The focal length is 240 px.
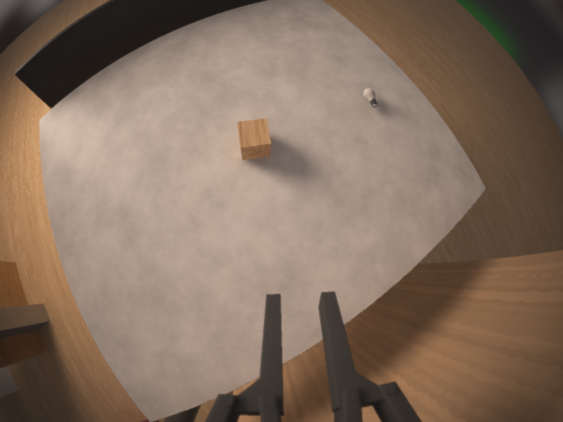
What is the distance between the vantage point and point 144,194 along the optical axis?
1.124ft

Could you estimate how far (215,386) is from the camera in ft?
0.952

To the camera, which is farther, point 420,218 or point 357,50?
point 357,50

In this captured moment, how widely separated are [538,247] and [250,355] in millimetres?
2529

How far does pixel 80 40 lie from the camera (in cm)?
34.4

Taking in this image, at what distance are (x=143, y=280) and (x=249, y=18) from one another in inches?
23.65

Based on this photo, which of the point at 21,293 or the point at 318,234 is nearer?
the point at 318,234

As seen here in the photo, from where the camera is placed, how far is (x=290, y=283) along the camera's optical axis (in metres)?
0.335

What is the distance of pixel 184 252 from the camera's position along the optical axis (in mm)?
331

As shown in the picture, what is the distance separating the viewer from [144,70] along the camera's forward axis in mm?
395

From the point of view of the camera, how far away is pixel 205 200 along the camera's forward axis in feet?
1.148

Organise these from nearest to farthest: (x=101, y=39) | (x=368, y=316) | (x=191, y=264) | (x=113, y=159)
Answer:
(x=191, y=264)
(x=113, y=159)
(x=101, y=39)
(x=368, y=316)

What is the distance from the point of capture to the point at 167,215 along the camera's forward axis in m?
0.339

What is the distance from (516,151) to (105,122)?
277.1cm

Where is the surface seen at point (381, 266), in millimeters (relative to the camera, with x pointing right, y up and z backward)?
(157, -88, -352)

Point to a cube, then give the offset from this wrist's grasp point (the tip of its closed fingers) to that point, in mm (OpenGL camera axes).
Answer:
(254, 139), offset (-47, 146, -215)

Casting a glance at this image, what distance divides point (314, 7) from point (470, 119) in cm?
169.8

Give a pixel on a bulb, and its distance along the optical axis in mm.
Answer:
(370,97), 399 mm

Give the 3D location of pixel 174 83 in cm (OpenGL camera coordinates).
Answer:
(-20.7, 24.8, -39.1)
